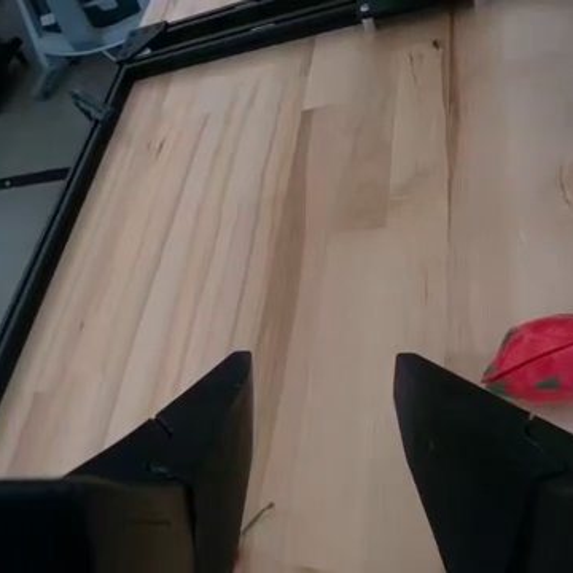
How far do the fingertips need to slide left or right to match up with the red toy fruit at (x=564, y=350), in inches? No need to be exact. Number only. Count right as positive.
5
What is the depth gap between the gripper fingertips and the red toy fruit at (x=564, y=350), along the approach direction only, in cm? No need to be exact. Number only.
15
